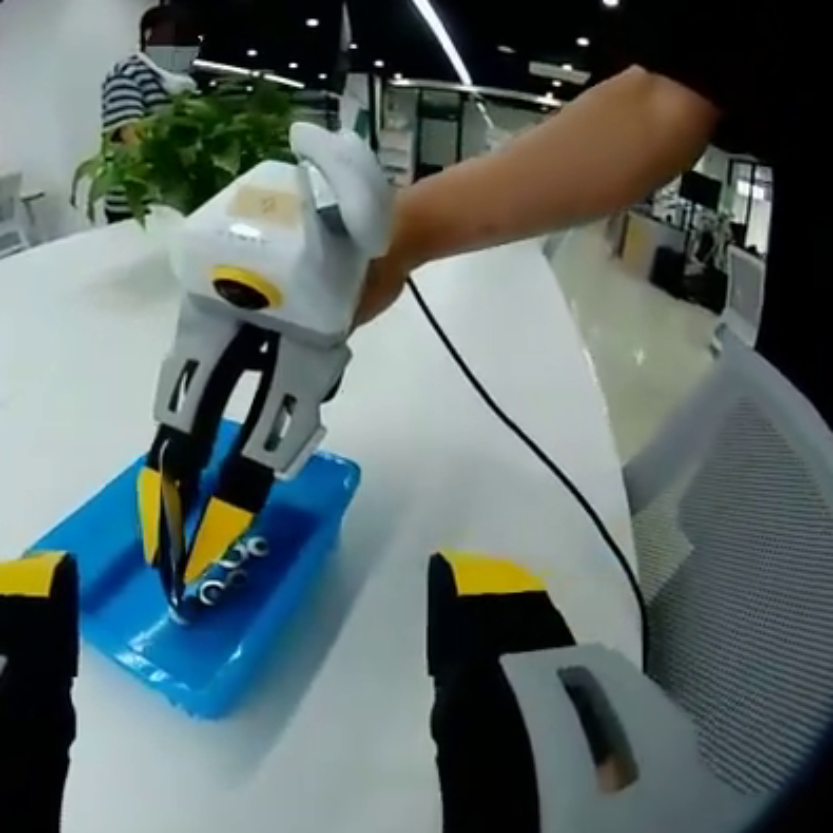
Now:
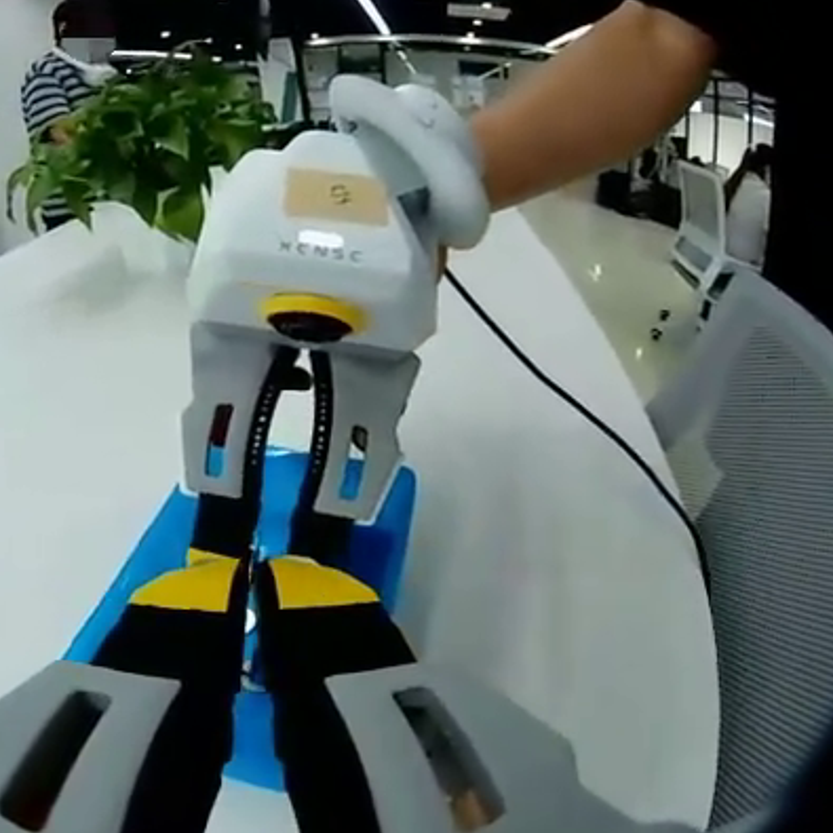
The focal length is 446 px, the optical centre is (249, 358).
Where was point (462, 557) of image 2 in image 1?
[399, 563]
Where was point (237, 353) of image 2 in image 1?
[210, 324]
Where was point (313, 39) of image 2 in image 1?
[396, 78]
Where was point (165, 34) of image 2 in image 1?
[251, 53]
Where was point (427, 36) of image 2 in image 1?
[507, 92]
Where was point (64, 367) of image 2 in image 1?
[95, 345]
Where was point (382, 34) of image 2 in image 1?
[463, 84]
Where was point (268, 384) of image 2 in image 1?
[230, 354]
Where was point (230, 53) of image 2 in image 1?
[314, 82]
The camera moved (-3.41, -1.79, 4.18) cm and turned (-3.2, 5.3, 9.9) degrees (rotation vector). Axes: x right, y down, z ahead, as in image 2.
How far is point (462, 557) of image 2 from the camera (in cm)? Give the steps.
In image 1: (399, 563)
Lens distortion: too large to triangulate
Estimated depth: about 21.8 cm
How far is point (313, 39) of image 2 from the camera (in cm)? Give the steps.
In image 1: (396, 78)
Lens distortion: too large to triangulate
Estimated depth: about 483.5 cm
